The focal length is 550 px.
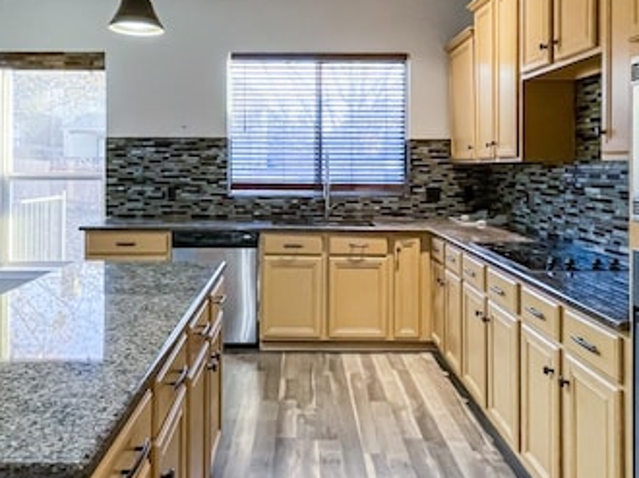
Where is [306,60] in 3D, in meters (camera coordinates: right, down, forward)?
(-0.11, -1.47, 4.36)

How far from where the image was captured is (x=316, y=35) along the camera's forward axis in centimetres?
433

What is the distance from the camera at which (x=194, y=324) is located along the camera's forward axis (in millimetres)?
1784

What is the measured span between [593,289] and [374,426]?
1384 mm

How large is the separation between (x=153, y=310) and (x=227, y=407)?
163 cm

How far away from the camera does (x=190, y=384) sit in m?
1.71

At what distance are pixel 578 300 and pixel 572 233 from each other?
4.56ft

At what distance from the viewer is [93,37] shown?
428 centimetres

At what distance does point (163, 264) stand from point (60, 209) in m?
2.61

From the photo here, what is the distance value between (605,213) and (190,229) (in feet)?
8.53

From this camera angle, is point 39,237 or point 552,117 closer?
point 552,117

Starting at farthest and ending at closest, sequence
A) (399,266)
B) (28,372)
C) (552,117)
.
(399,266) > (552,117) > (28,372)

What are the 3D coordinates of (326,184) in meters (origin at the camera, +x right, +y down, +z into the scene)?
(0.05, -0.46, 4.45)

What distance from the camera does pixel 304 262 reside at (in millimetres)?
3916

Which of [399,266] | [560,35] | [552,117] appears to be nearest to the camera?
[560,35]

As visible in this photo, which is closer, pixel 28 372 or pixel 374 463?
pixel 28 372

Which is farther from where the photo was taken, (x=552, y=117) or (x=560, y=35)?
(x=552, y=117)

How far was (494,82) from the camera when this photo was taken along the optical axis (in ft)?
10.8

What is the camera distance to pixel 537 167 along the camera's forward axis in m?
3.56

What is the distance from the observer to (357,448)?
269 centimetres

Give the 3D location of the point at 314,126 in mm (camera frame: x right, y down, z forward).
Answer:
(-48, -934, 4412)

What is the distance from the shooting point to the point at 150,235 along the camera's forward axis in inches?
152

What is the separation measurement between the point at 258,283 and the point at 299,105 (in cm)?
150
